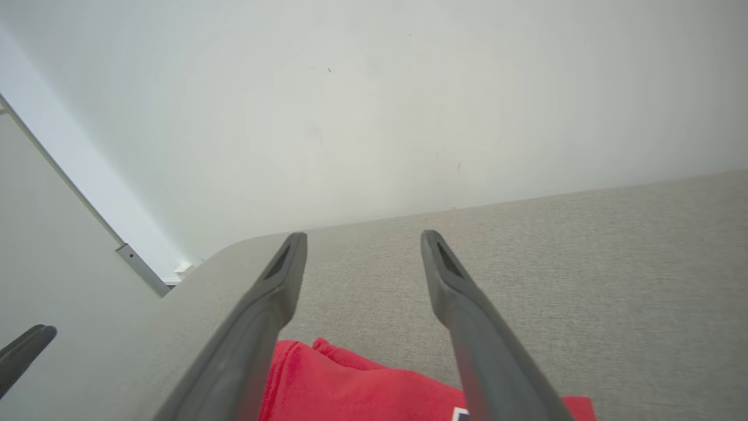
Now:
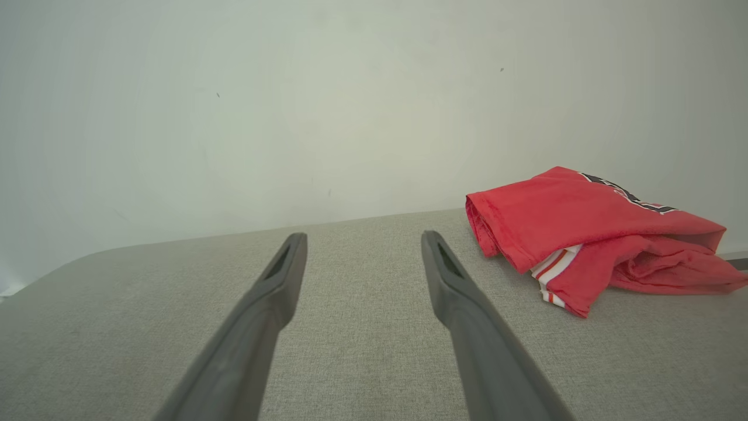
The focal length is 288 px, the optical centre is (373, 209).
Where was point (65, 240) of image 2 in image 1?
[214, 225]
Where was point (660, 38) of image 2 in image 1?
out of view
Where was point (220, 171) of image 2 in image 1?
[337, 154]
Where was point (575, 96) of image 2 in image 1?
out of view
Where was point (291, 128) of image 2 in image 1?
[412, 95]
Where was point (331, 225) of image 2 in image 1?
[477, 215]
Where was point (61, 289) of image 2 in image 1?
[211, 283]
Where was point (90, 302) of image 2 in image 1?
[235, 303]
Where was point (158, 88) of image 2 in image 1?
[270, 73]
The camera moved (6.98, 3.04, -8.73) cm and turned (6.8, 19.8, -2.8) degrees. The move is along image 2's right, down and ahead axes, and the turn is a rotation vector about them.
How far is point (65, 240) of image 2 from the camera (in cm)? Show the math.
In image 1: (214, 225)
Lens distortion: too large to triangulate
Depth ≈ 78.6 cm
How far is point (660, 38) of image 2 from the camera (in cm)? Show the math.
In image 1: out of view, so can't triangulate
Depth ≈ 49.5 cm
